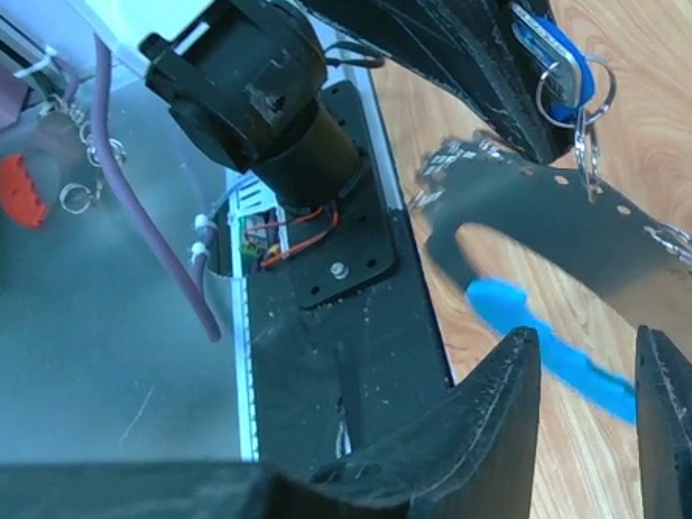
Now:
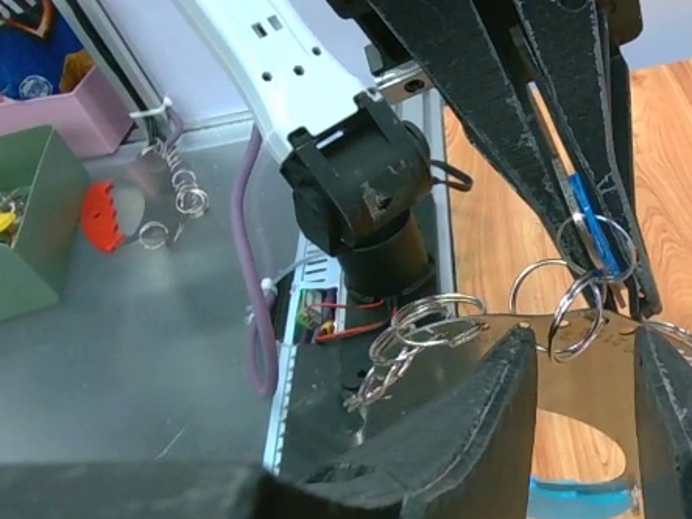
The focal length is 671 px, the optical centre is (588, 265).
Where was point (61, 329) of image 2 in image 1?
[11, 317]
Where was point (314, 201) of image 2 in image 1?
[194, 116]
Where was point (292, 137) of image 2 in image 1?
[144, 48]
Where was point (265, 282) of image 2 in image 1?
[199, 220]
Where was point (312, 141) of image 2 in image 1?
[169, 47]
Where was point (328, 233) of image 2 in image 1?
[223, 148]
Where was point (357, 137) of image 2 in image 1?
[223, 32]
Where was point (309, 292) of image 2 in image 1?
[247, 218]
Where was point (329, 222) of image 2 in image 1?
[221, 136]
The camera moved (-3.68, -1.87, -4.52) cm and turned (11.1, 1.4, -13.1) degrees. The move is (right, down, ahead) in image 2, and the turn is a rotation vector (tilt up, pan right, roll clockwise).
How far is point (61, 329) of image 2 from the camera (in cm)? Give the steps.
In image 1: (11, 317)
Lens distortion: too large to triangulate
Estimated depth ≈ 52.6 cm
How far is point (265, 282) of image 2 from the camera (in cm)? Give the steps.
In image 1: (199, 220)
Lens distortion: small
Without the rotation = (199, 220) rotated by (-11.1, -1.4, 13.1) degrees = (185, 260)
Parallax in x = 185 − 265 = -80 px
Pixels from centre = 185 − 588 = -403 px
Depth = (focal length × move right − pixels from centre × move ahead) / parallax = (671 × (-3.68) − (-403) × (-4.52)) / (-80) = (-2469.28 − 1821.56) / (-80) = -4290.84 / (-80) = 53.6 cm
